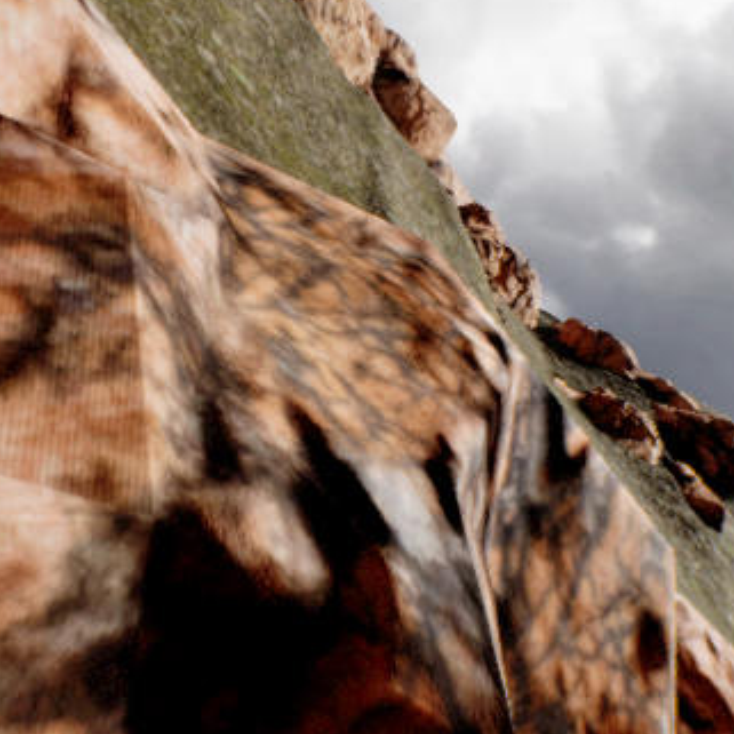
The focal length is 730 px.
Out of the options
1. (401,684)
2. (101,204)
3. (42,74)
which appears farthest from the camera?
(42,74)

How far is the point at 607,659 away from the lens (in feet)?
24.7

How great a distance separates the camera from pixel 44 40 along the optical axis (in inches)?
158

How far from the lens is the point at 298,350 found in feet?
16.0

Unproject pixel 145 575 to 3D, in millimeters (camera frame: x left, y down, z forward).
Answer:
(978, 887, 3188)

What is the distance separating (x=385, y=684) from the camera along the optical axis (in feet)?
12.2

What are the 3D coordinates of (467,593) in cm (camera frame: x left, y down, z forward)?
(-53, 126, 451)

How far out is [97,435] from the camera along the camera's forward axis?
317 centimetres

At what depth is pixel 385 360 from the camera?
546 centimetres

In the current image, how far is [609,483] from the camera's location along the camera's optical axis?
791 centimetres

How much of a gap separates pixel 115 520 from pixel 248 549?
68cm

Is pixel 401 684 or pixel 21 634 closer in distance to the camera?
pixel 21 634

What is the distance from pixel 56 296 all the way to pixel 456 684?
9.15ft

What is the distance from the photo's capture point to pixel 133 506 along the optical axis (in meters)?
3.18

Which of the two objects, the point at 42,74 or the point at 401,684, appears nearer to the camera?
the point at 401,684

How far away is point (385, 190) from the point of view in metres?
43.0

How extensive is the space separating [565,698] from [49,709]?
5245 millimetres

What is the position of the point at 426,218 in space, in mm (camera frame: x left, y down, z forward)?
(-3727, -10220, 49638)

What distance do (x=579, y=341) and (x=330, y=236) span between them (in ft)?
228

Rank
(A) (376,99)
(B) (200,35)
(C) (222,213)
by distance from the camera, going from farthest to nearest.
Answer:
(A) (376,99), (B) (200,35), (C) (222,213)

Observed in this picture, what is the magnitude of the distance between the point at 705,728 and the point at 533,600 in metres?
9.07

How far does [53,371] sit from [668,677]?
284 inches
